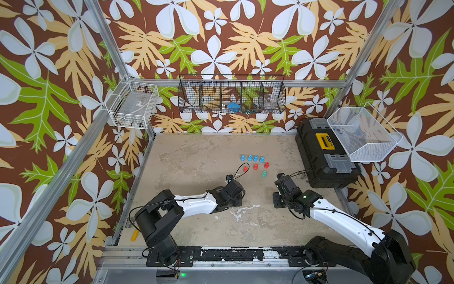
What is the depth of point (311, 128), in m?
1.023
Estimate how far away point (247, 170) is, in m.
1.038
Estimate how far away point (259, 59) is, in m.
0.868
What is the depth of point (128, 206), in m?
0.954
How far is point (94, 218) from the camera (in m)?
0.717
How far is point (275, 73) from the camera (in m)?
0.925
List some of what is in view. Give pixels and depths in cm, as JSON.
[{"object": "black wire basket", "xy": [211, 94], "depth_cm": 98.9}, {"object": "white mesh basket", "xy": [365, 135], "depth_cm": 83.5}, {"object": "white wire basket", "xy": [131, 105], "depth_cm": 87.0}, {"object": "black base rail", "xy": [213, 256], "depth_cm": 76.7}, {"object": "black toolbox", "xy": [319, 148], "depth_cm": 92.3}]
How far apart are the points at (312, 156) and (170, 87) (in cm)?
87.9
